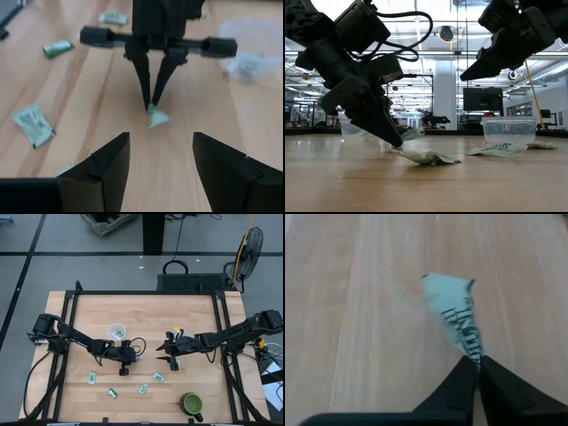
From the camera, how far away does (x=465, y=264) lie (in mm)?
120

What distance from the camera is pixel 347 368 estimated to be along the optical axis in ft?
0.355

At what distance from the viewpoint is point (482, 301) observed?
0.111 metres

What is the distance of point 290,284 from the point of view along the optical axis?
128 millimetres

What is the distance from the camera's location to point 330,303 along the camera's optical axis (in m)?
0.121

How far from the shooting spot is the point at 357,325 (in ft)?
0.378

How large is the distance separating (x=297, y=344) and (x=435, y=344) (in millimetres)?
67

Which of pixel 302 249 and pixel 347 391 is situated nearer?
pixel 347 391

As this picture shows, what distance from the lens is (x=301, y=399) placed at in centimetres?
10.5

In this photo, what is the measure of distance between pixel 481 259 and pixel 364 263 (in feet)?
0.212

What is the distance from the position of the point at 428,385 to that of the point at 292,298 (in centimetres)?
8.6

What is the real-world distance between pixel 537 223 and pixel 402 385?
0.118 metres

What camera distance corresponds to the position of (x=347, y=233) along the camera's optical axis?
0.137 metres

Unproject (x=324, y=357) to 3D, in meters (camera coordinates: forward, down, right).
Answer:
(0.111, 0.018, -0.049)

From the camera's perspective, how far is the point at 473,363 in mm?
94

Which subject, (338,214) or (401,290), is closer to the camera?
(401,290)

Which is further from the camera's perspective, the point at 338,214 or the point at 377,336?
the point at 338,214

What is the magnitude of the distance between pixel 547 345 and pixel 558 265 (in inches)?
1.83

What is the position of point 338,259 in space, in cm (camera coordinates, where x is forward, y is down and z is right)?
(13.1, -3.4, -4.9)

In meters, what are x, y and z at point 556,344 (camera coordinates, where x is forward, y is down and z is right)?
(0.098, 0.012, 0.062)

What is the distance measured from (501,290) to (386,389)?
0.244 ft
